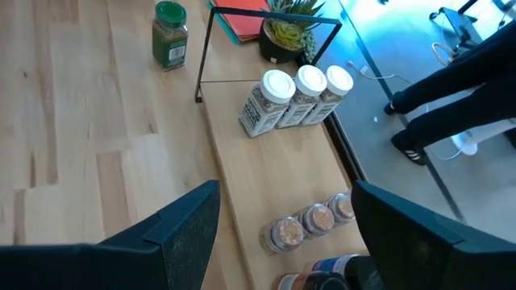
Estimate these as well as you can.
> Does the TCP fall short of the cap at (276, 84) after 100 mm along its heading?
yes
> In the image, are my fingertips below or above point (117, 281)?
In the image, the fingertips are above point (117, 281).
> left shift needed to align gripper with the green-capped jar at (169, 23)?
yes
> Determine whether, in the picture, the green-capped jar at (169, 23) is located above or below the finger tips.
In the picture, the green-capped jar at (169, 23) is above the finger tips.
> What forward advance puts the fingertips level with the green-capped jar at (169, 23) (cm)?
For the fingertips to be even with the green-capped jar at (169, 23), the arm must advance 32.3 cm.
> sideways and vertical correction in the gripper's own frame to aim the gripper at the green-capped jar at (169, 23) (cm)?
Aligning the claw with the green-capped jar at (169, 23) in the tool frame takes 14.8 cm left and 9.0 cm up.
